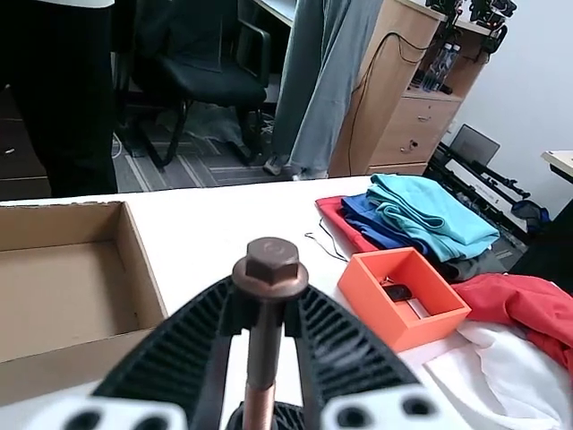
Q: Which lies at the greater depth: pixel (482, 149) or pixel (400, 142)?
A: pixel (482, 149)
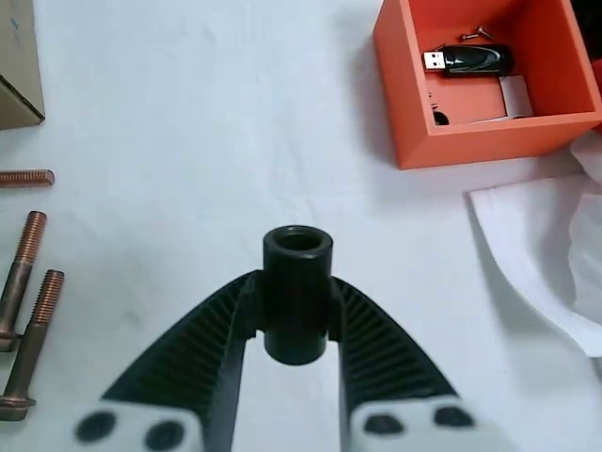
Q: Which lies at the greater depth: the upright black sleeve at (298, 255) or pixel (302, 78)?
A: pixel (302, 78)
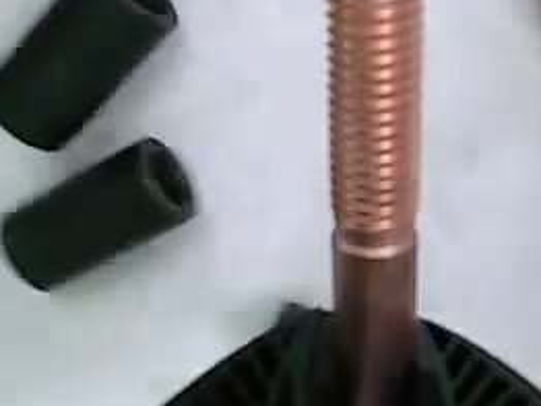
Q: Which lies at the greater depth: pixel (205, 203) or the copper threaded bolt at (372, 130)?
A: pixel (205, 203)
